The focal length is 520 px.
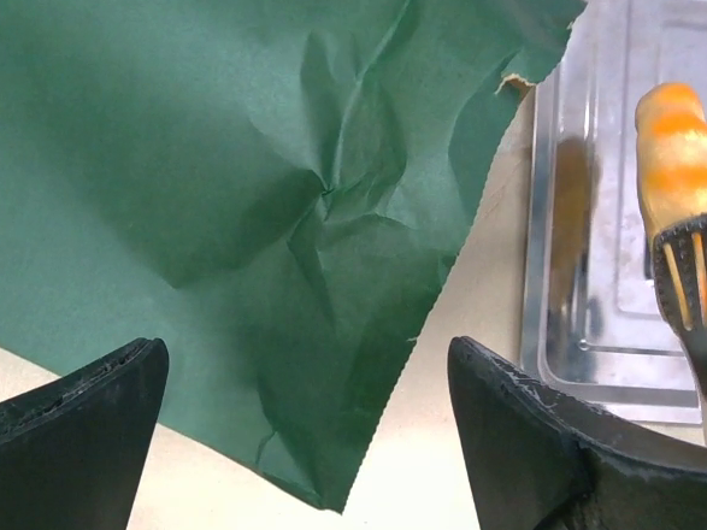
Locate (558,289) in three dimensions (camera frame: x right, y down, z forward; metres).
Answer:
(0.131, 0.016, 0.338)

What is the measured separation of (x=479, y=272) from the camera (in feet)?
1.092

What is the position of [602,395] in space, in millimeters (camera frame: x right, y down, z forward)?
(158, 83, 336)

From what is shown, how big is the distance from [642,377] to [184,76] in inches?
12.87

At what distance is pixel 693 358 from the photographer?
0.791 feet

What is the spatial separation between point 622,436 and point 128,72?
18.5 centimetres

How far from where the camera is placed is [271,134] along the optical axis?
0.174m

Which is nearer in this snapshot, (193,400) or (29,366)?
(193,400)

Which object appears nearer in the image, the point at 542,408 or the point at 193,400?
the point at 542,408

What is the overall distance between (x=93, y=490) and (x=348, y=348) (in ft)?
0.295

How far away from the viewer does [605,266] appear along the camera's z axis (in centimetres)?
34.2

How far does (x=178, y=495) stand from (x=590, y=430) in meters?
0.286

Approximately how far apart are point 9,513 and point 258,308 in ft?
0.364

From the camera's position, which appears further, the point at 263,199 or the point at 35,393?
the point at 263,199

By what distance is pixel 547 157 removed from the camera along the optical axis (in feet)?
1.114

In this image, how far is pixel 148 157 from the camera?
18.5 centimetres

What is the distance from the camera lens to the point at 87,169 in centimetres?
19.1

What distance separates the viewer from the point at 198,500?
1.008 feet

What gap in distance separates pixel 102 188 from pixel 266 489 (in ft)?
0.686

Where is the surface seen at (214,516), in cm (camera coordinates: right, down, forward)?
(-8.4, 15.1, 30.8)

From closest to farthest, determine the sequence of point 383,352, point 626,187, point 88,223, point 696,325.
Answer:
point 383,352, point 88,223, point 696,325, point 626,187

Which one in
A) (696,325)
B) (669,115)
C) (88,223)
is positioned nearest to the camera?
(88,223)

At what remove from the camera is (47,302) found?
0.196 m
